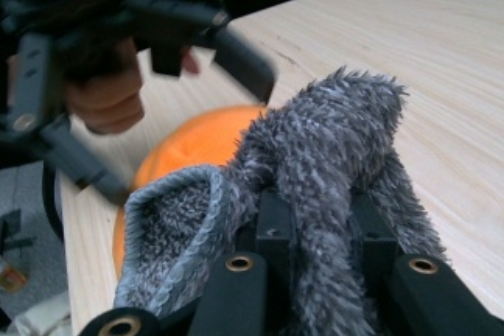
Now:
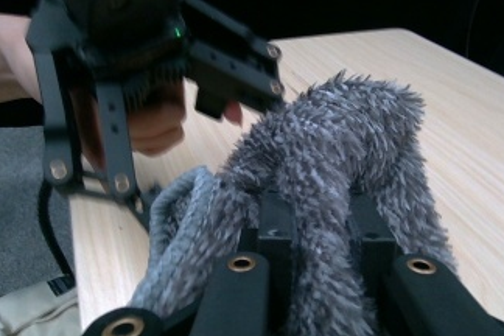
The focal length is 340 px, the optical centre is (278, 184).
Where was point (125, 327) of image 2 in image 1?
on the gripper
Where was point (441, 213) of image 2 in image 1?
[447, 146]
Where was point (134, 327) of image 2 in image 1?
on the gripper
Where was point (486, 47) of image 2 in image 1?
out of view
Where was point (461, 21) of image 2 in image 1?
out of view
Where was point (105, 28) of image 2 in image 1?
out of view
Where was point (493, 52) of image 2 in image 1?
out of view
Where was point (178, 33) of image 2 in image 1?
out of view
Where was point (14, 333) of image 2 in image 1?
out of view
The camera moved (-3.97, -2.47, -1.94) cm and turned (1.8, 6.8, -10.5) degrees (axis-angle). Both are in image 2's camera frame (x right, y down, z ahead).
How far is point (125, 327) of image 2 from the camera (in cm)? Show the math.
In image 1: it moves with the camera, so can't triangulate
Depth ≈ 5.9 cm
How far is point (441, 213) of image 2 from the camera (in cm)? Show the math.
In image 1: (447, 146)
Lens distortion: small
With the camera's turn undone = (447, 146) rotated by (-1.8, -6.8, 10.5) degrees = (402, 185)
Parallax in x = 402 - 441 = -39 px
Pixels from centre = 402 - 278 = 124 px
Depth = (focal length · move right - pixels from centre · move ahead) / parallax = (340 · (-3.97) - 124 · (-1.94)) / (-39) = (-1349.8 - (-240.56)) / (-39) = -1109.24 / (-39) = 28.4 cm
